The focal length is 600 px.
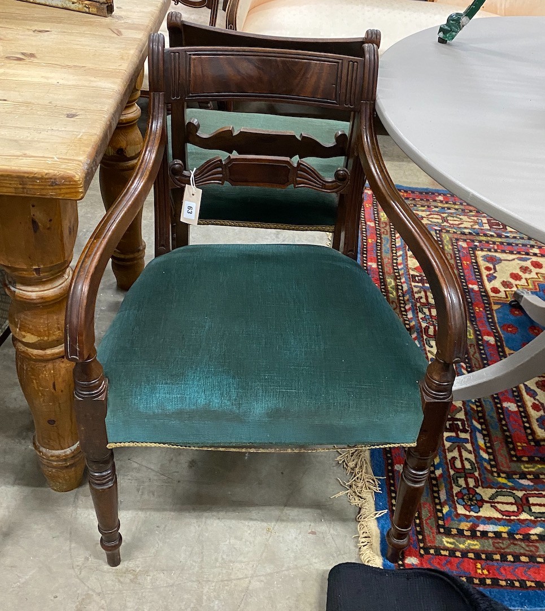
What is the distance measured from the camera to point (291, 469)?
1.42 metres

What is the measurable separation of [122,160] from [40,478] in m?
0.84

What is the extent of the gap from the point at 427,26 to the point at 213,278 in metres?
2.24

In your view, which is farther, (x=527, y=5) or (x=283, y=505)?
(x=527, y=5)

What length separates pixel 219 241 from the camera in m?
2.18

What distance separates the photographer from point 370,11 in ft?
9.57

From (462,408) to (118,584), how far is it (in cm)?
96

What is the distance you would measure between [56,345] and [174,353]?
0.25m

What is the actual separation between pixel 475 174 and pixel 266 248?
47cm

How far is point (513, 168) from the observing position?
105 centimetres

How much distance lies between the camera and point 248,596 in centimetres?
119

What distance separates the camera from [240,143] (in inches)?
47.7

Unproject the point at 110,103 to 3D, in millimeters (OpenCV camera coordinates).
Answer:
(-276, -345, 1027)

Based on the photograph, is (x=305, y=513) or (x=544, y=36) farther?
(x=544, y=36)

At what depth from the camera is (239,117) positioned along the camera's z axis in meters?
1.67

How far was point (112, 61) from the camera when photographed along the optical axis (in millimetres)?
1191

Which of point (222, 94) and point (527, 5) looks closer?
point (222, 94)

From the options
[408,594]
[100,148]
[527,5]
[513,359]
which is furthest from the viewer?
[527,5]

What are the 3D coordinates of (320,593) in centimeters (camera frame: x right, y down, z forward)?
(10, 57, 120)

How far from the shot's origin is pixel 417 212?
7.84 feet

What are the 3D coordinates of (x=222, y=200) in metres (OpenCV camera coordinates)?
(-0.12, -0.26, 1.47)

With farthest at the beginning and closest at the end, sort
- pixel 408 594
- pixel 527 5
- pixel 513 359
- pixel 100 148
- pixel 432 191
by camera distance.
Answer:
pixel 527 5 > pixel 432 191 > pixel 513 359 > pixel 408 594 > pixel 100 148

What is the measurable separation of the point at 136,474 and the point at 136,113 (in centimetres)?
94
